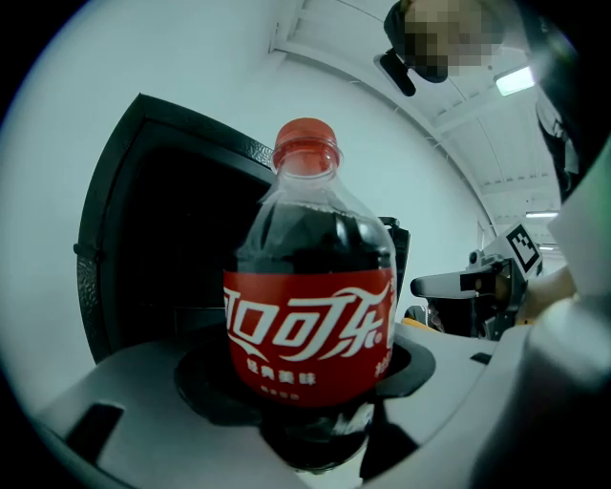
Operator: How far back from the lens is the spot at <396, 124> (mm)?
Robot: 1168 mm
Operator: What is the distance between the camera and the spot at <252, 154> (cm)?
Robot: 10.7 cm
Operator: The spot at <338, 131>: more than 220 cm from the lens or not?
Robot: No
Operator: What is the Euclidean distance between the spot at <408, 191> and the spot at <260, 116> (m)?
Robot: 1.410 m
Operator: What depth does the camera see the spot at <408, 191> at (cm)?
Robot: 118.2 cm
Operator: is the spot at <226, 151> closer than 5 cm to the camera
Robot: No
